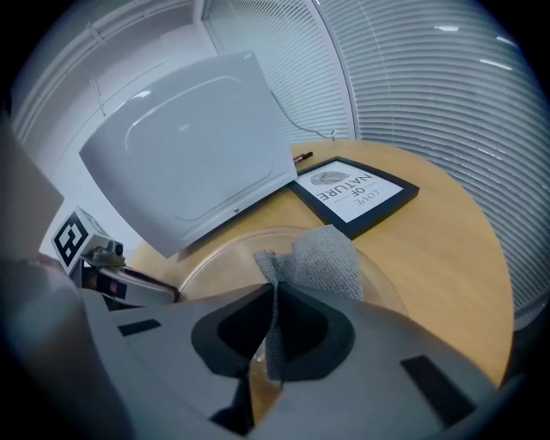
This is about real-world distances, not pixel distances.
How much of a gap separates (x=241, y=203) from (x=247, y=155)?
0.258 ft

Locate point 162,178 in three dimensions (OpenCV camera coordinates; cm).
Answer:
(-15.7, -5.6, 14.3)

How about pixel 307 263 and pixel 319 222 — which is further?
pixel 319 222

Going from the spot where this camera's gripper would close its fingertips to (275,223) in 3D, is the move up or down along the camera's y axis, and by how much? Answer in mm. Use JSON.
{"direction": "up", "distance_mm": 45}

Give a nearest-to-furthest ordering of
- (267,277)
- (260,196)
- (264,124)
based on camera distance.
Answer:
(267,277), (264,124), (260,196)

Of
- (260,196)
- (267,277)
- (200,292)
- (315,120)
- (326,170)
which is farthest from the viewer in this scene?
(315,120)

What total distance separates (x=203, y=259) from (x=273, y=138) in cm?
22.7

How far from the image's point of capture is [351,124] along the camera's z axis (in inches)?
17.01

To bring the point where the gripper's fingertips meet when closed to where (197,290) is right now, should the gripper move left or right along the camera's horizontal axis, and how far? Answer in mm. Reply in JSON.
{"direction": "left", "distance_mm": 97}

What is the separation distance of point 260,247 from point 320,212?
8.9 cm

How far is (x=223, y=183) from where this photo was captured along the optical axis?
190 mm

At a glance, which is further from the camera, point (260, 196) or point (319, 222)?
point (260, 196)

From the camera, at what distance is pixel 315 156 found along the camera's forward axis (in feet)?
1.21

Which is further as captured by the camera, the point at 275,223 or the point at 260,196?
the point at 260,196

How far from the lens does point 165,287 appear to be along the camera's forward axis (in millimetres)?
131

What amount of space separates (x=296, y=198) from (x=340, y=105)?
0.54 meters

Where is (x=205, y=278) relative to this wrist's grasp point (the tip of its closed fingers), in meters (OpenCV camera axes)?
(-0.087, 0.028, 0.047)

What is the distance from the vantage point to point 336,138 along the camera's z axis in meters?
0.49

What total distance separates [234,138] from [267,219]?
0.438 feet

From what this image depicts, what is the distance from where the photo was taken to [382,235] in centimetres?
12.0

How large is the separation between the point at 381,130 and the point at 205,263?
0.68m

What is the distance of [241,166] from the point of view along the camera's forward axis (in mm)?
190

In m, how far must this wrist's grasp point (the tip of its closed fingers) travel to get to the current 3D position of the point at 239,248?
0.08

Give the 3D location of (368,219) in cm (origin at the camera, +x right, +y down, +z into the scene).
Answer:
(10.5, 0.1, 12.9)

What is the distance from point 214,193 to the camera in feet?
0.62

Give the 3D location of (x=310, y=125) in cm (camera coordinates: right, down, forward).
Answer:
(19.4, -52.4, 62.0)

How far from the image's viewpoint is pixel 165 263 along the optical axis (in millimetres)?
219
